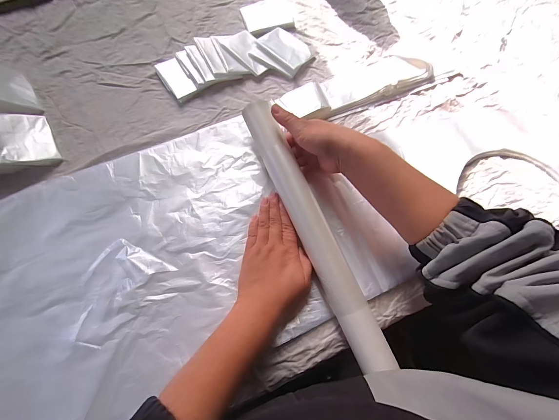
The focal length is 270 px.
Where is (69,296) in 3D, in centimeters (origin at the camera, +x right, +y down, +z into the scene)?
(-24.9, 10.3, 32.4)

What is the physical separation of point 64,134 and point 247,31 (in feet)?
1.118

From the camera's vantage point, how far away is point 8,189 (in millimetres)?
389

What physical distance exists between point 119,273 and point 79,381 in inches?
4.50

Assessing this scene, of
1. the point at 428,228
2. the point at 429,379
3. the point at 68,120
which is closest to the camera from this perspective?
the point at 429,379

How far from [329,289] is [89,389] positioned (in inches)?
10.99

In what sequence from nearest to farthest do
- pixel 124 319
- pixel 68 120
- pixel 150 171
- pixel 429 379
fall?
pixel 429 379 → pixel 124 319 → pixel 150 171 → pixel 68 120

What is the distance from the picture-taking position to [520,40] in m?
0.486

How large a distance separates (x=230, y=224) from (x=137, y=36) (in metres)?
0.383

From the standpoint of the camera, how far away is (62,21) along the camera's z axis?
476 millimetres

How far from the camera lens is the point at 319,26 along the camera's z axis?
1.623 ft

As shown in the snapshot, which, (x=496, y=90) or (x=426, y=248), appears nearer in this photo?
(x=426, y=248)

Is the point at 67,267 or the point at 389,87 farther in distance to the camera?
the point at 389,87

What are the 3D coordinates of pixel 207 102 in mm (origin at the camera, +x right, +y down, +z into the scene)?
(-115, -169, 433)

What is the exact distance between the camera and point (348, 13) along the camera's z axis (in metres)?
0.507

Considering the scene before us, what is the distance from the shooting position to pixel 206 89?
0.436 meters

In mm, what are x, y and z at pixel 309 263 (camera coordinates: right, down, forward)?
(36, 65, 330)

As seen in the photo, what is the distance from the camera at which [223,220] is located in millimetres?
362

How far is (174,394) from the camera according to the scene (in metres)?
0.234

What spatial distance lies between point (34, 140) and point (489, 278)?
56.2 cm

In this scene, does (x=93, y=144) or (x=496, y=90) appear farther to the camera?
(x=496, y=90)

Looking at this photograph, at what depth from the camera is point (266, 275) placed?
312mm

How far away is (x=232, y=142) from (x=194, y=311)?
235 millimetres
